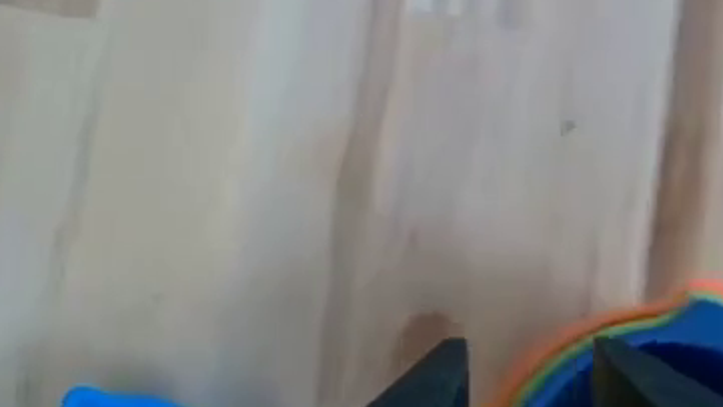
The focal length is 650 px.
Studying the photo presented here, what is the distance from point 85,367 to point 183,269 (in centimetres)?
4.1

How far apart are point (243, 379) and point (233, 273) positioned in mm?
33

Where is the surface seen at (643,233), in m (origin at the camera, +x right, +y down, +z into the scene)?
(0.089, 0.009, 0.193)

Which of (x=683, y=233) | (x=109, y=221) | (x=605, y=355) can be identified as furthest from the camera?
(x=109, y=221)

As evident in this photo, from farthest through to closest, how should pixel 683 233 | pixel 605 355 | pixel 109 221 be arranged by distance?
pixel 109 221, pixel 683 233, pixel 605 355

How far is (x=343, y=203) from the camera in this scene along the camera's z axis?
20.7 cm

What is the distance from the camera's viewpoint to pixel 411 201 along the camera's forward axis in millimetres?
204

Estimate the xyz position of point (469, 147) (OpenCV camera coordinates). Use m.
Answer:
(0.034, -0.018, 0.204)

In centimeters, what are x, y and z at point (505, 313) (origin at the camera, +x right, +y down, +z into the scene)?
(4.5, 3.4, 19.5)

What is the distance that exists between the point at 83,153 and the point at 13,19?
4.8cm

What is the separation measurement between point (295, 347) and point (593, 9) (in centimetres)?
14.3

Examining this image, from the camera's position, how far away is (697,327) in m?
0.131

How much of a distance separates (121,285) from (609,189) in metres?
0.154

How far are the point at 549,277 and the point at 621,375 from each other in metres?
0.114

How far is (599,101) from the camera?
0.658 feet

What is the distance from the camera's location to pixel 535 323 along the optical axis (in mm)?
194

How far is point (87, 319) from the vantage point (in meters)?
0.212

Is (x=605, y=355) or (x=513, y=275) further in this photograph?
(x=513, y=275)

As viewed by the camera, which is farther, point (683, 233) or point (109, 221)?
point (109, 221)

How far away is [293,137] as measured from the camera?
212 millimetres

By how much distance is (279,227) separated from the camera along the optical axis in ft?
0.683

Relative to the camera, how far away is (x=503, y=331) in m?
0.195

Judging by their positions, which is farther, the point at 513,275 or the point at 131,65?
the point at 131,65
